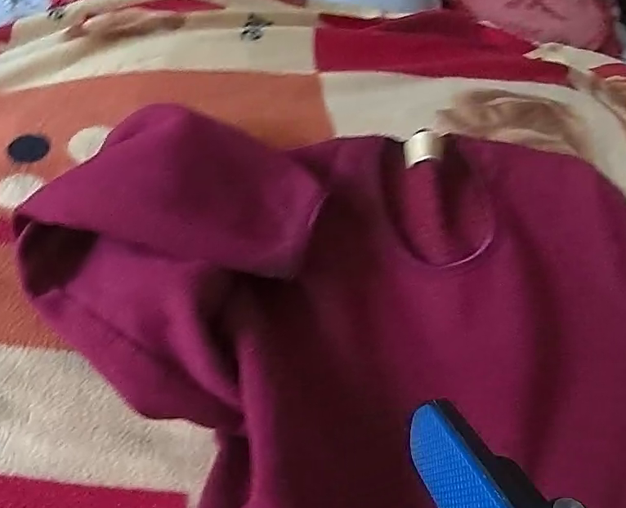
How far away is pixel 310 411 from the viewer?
0.235 meters

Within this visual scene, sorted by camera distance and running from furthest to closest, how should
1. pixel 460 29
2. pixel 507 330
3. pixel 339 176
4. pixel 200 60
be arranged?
pixel 460 29, pixel 200 60, pixel 339 176, pixel 507 330

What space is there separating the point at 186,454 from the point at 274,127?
23.2 cm

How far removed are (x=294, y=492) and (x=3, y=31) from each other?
1.788 feet

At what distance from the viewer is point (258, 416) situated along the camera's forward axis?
216 mm

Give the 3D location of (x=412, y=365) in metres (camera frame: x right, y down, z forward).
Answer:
(0.056, 0.060, 0.268)

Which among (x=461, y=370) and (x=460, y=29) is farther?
(x=460, y=29)

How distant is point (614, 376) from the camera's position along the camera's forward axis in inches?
10.48

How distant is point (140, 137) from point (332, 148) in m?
0.127

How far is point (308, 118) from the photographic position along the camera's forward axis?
1.208 ft

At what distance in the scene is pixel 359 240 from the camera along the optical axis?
319mm

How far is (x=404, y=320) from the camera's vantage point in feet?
0.950

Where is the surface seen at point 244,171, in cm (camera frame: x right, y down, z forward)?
(-3.9, -4.9, 29.2)

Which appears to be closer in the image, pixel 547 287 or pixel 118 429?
pixel 118 429

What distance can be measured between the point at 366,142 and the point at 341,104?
0.219 ft

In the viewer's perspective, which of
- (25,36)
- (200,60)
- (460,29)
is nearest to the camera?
(200,60)

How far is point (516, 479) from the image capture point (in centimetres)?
8.6

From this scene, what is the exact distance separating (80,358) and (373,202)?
0.207 metres

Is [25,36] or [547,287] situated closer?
[547,287]

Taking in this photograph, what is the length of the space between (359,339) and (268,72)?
24.6 cm

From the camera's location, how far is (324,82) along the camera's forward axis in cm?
40.6

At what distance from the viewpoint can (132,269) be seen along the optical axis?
0.259m

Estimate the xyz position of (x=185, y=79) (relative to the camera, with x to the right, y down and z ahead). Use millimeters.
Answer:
(-99, -144, 386)
